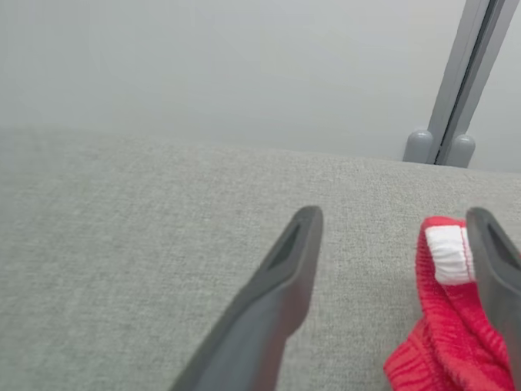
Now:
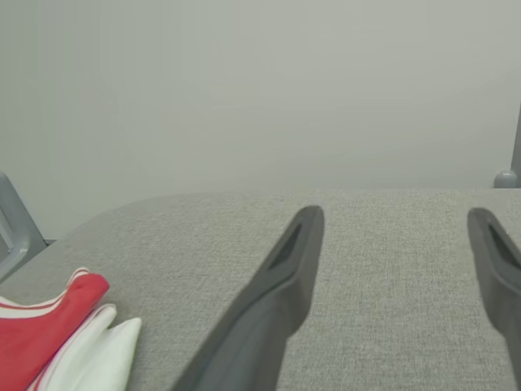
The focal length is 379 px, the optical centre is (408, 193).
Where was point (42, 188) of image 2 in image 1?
out of view
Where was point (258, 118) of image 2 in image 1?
[97, 18]
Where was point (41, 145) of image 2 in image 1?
out of view
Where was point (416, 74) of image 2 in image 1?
out of view
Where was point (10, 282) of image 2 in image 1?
out of view
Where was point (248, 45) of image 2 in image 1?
out of view
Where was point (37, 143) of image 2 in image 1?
out of view
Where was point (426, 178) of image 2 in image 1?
[329, 128]
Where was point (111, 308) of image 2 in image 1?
out of view
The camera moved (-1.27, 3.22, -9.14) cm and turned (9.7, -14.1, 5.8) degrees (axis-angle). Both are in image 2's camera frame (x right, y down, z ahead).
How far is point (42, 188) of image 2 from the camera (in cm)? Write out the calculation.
Same point in image 1: out of view, so can't triangulate
Estimated depth ≈ 68.5 cm
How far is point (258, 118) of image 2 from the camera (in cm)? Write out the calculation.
Same point in image 1: (97, 18)
Lens distortion: too large to triangulate
Estimated depth ≈ 60.5 cm
